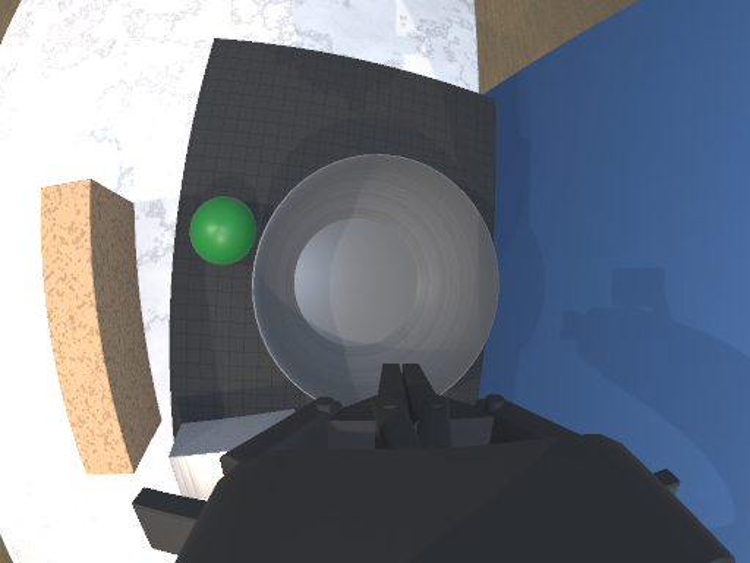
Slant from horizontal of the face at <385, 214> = 44°
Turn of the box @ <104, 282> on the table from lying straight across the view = 85°
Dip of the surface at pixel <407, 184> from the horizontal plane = 72°
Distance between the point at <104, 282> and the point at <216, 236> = 11 cm
